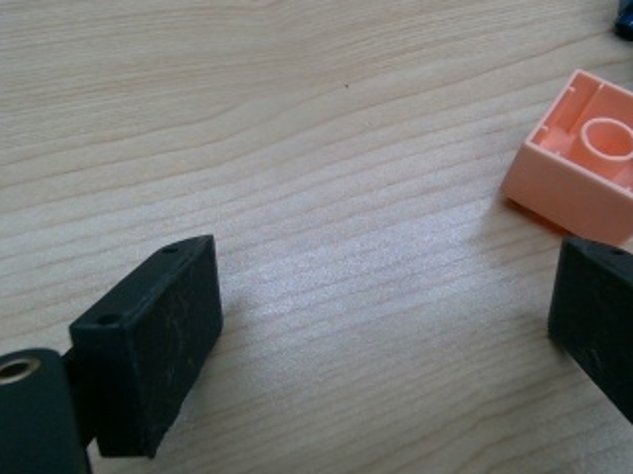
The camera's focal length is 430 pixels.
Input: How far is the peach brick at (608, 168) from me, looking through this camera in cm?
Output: Approx. 9.4 centimeters
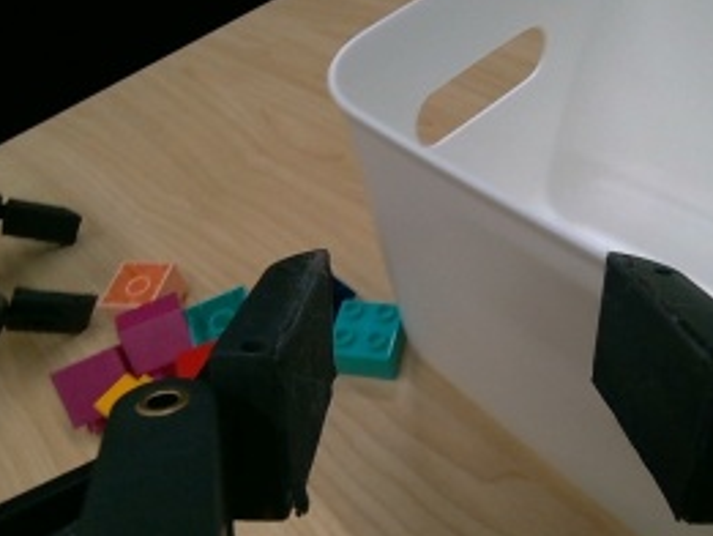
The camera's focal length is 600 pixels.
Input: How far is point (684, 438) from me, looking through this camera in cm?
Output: Approx. 7.4 centimeters
